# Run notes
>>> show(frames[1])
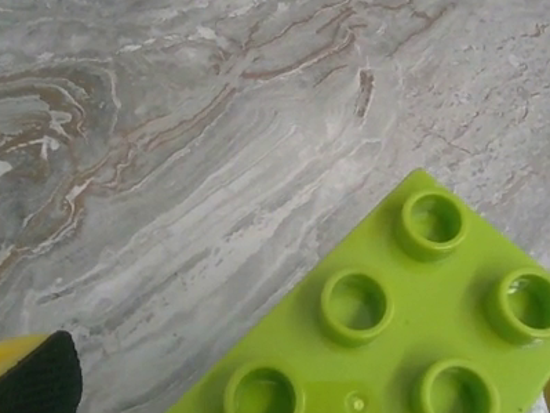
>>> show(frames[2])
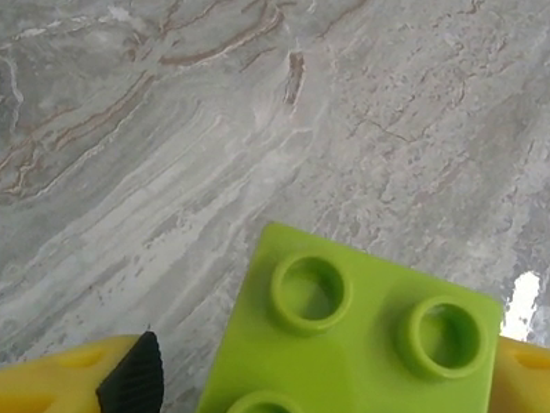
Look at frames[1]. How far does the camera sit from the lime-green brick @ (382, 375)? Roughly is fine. The depth is 0.07 m.
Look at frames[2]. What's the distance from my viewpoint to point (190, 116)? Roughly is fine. 0.19 m, roughly.
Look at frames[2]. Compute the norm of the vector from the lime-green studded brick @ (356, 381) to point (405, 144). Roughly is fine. About 0.15 m.
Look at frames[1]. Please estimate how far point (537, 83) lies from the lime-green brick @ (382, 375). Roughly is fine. I get 0.20 m.
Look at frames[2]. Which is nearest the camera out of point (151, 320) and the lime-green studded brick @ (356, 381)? The nearer one is the lime-green studded brick @ (356, 381).
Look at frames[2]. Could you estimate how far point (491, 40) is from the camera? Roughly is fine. Somewhere near 0.22 m.
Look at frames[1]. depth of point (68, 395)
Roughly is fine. That's 0.10 m.
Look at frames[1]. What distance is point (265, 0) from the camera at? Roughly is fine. Around 0.23 m.
